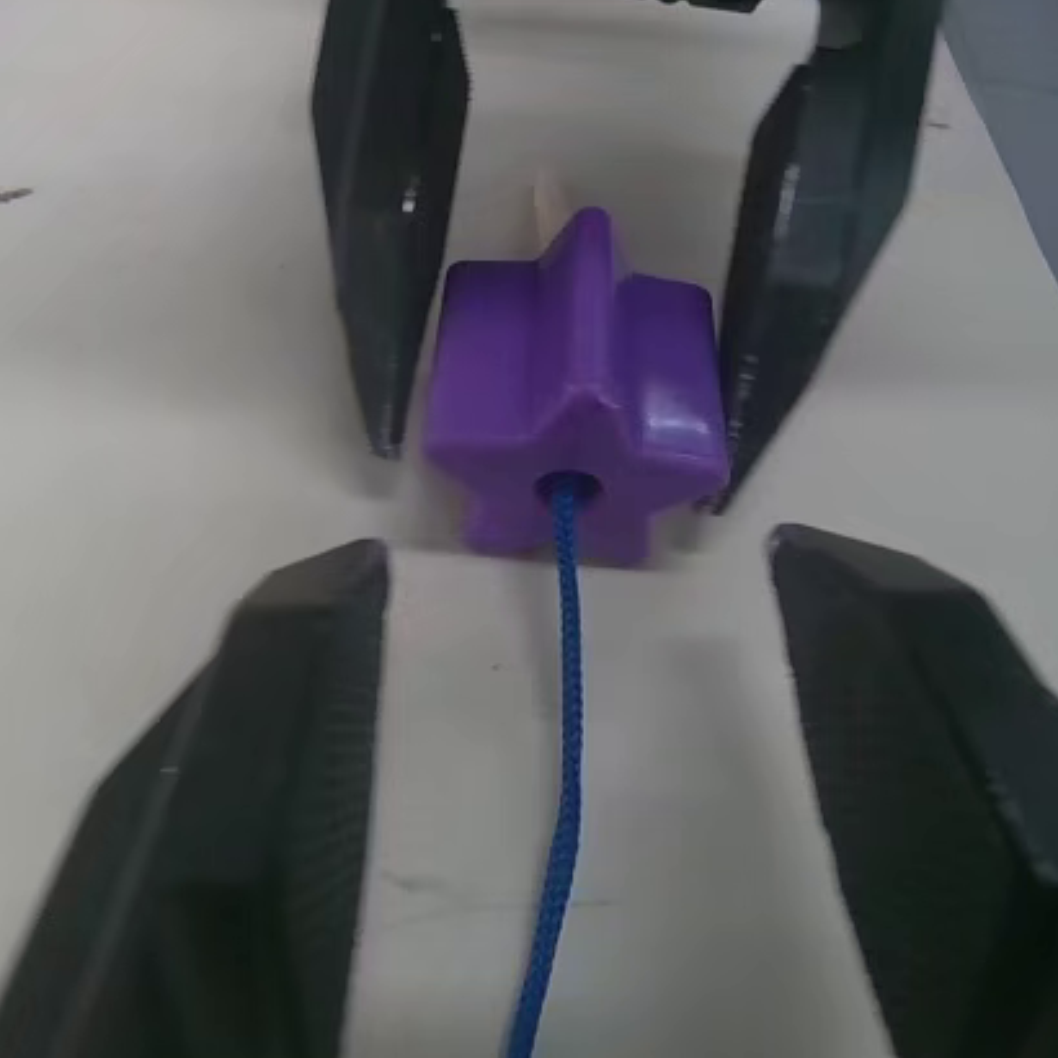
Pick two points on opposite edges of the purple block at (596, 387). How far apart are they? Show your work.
Real size ~ 3.1 cm
Opposite edges: (432, 387), (718, 387)
Size in the image = 718 - 432 = 286 px
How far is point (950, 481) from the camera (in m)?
0.133
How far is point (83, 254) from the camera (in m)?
0.145
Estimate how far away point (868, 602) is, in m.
0.075
